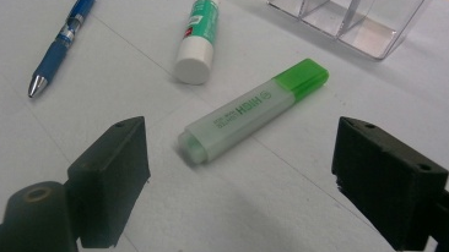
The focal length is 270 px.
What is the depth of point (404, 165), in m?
0.068
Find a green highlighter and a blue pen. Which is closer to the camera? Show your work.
Green highlighter: at (254, 110), depth ≈ 16.9 cm
Blue pen: at (63, 32), depth ≈ 22.0 cm
Depths: 16.9 < 22.0
Answer: green highlighter
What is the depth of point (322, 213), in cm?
14.5
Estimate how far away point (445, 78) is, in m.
0.215
